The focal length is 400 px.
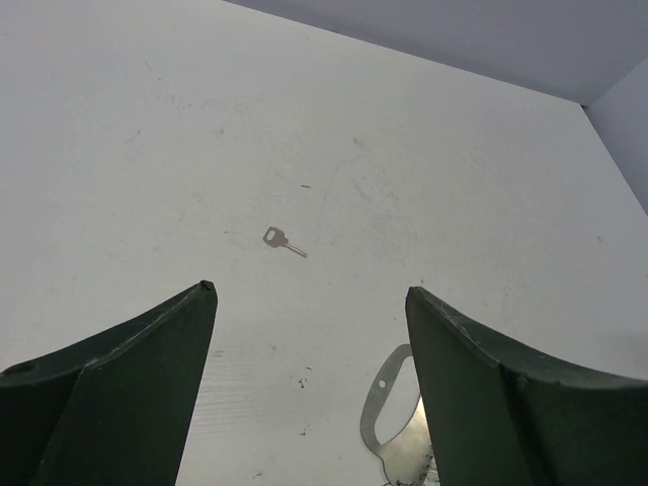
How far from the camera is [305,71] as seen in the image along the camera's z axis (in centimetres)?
60.5

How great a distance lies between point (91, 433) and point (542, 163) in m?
0.80

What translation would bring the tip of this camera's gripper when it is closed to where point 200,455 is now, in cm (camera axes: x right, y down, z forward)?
(-9.2, 15.0, 16.9)

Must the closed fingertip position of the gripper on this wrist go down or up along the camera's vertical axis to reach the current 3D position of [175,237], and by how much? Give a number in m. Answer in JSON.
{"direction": "up", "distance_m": 0.027}

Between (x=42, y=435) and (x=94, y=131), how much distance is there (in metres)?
0.45

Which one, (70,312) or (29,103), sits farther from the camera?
(29,103)

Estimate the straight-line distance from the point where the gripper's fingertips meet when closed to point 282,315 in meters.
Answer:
0.26

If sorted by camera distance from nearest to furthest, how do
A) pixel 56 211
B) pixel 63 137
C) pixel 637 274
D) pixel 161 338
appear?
pixel 161 338 → pixel 56 211 → pixel 63 137 → pixel 637 274

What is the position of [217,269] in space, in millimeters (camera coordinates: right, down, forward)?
(-105, 22, 400)

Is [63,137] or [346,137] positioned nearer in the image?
[63,137]

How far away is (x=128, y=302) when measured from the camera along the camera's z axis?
1.164ft

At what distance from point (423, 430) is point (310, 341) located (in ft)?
0.47

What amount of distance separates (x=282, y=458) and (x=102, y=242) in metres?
0.26

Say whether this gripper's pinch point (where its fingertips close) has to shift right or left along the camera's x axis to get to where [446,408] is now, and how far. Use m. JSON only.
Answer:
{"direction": "right", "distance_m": 0.036}

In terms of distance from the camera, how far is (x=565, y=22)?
74.6 centimetres

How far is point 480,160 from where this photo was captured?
65.1 centimetres

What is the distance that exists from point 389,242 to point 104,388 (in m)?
0.44

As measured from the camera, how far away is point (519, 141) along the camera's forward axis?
0.72m

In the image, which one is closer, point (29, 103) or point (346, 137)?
point (29, 103)

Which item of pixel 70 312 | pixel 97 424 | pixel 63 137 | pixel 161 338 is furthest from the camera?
pixel 63 137

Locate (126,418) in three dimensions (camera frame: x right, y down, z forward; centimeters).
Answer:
(-4.2, 3.7, 8.4)

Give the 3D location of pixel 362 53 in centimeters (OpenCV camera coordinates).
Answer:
(7.1, -33.6, 68.4)

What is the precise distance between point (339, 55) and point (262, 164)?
296 millimetres

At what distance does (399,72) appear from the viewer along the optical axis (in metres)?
0.69

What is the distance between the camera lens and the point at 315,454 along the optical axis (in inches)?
13.71

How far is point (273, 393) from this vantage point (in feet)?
1.18

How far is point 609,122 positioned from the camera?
0.90 metres
